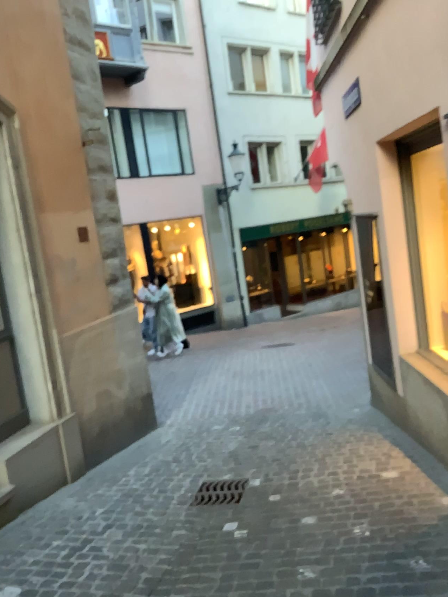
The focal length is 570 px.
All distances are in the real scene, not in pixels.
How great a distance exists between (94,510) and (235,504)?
99cm

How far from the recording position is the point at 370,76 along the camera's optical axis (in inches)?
168

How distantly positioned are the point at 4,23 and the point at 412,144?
10.6ft

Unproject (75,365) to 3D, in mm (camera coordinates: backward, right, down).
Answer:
(-4934, -1287, 582)

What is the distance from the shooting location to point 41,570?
10.2 ft

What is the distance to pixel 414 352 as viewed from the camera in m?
4.62

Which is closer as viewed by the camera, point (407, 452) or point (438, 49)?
point (438, 49)

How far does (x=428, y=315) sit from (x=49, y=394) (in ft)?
10.2

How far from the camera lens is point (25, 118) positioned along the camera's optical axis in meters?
4.60

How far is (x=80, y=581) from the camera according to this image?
297cm

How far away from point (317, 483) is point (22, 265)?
9.06ft

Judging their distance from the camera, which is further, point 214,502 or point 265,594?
point 214,502

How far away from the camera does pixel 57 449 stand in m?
4.52

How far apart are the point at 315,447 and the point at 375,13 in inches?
133

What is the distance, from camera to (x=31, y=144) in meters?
4.63

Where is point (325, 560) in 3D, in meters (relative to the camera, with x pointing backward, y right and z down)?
(-2.87, 0.51, 1.31)

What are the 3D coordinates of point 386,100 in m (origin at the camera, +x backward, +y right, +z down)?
(-3.94, 1.13, -1.39)

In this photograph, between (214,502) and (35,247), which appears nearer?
(214,502)

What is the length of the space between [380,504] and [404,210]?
2349 millimetres

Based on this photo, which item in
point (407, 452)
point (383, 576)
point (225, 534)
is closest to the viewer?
point (383, 576)

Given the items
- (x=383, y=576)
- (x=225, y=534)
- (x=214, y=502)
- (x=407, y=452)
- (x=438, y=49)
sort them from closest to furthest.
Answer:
1. (x=383, y=576)
2. (x=438, y=49)
3. (x=225, y=534)
4. (x=214, y=502)
5. (x=407, y=452)

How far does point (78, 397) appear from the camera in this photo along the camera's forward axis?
16.1 ft

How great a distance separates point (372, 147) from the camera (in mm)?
4421
